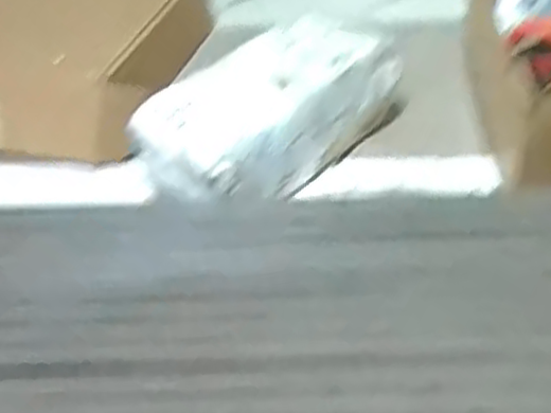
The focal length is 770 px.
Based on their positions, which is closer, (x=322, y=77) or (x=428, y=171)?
(x=322, y=77)

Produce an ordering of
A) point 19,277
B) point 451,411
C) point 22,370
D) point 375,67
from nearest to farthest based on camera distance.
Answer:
point 451,411 → point 22,370 → point 19,277 → point 375,67

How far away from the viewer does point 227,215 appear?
653 millimetres

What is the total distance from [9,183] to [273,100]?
11.79 inches

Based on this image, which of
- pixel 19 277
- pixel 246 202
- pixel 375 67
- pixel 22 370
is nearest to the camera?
pixel 22 370

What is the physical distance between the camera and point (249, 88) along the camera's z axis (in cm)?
65.2

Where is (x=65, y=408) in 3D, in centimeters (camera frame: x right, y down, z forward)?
(-13.6, 13.1, 50.7)

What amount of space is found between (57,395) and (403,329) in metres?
0.233

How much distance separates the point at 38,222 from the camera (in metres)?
0.644

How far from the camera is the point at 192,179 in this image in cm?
64.4

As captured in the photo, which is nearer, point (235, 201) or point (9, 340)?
point (9, 340)

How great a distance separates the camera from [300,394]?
0.492 metres

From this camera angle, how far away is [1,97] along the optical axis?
1.271m

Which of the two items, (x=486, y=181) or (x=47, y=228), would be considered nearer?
(x=47, y=228)

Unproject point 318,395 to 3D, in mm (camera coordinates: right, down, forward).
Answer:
(27, 120, 490)

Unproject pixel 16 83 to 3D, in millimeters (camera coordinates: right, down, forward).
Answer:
(-419, -200, 1261)

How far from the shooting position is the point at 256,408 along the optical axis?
490mm

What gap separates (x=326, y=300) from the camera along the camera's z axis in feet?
1.806

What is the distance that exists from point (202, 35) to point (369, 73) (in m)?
0.281

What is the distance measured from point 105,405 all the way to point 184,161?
22.3 centimetres

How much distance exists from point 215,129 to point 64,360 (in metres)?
0.218

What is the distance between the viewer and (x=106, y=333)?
1.784 feet

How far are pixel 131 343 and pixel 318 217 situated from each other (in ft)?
0.582
